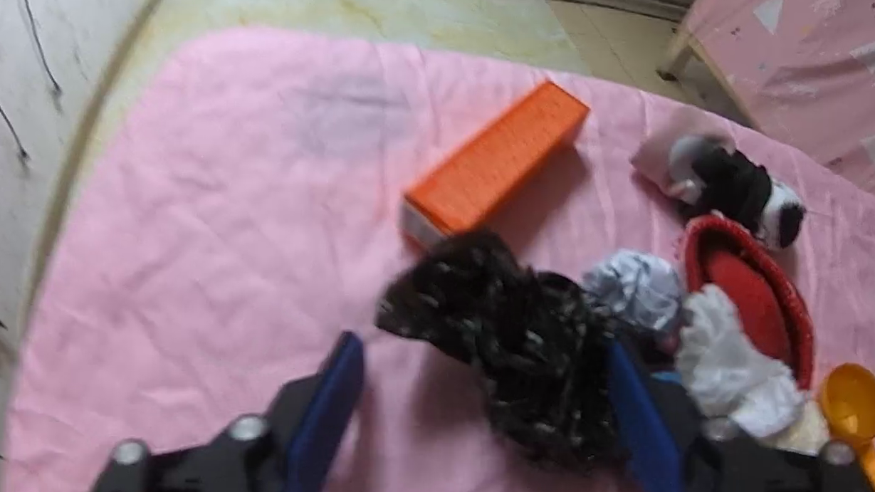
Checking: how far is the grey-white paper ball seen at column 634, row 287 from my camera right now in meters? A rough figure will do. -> 0.13
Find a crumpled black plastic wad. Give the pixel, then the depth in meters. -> column 513, row 351, 0.10 metres
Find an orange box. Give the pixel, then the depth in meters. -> column 499, row 159, 0.15 metres
